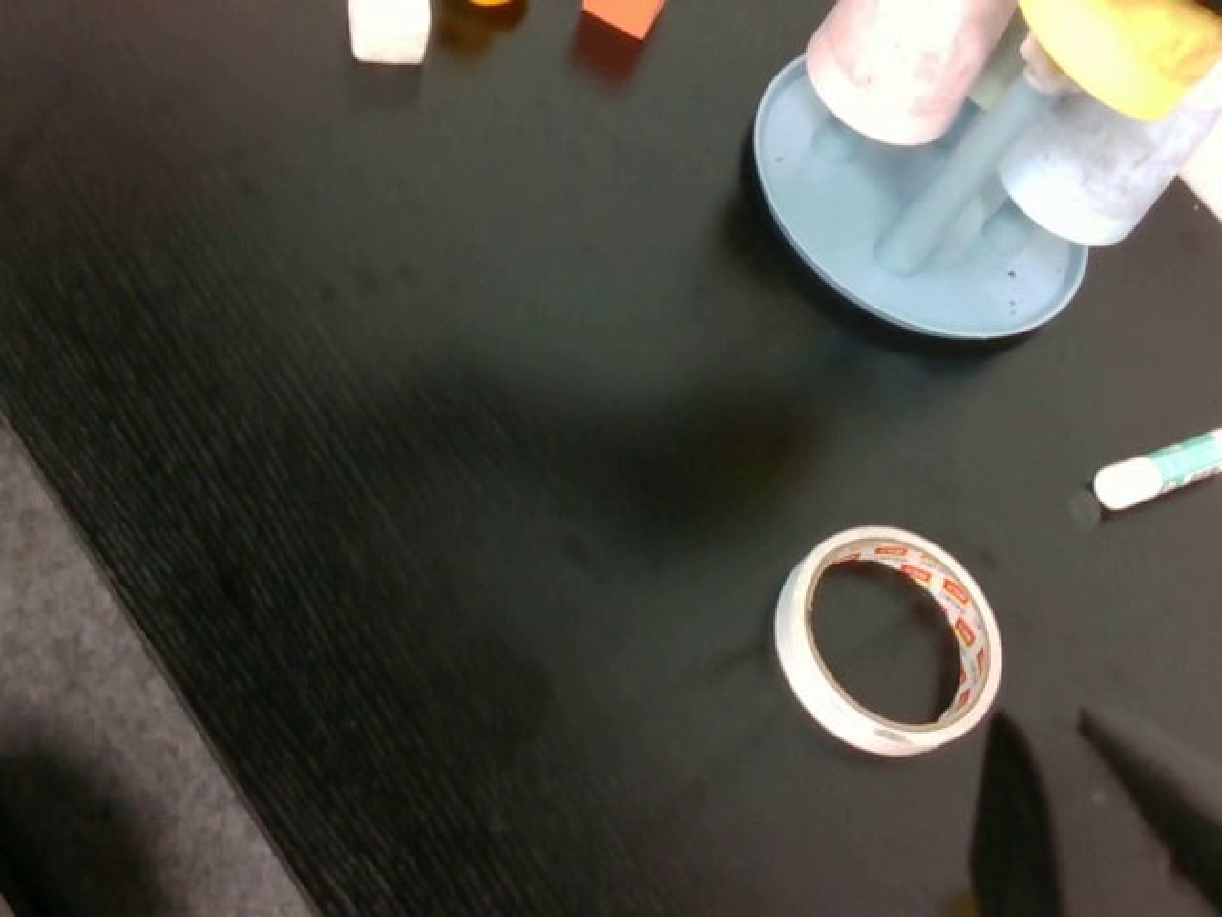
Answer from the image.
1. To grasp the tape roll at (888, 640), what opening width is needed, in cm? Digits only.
9.1
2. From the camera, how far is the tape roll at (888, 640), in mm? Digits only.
479
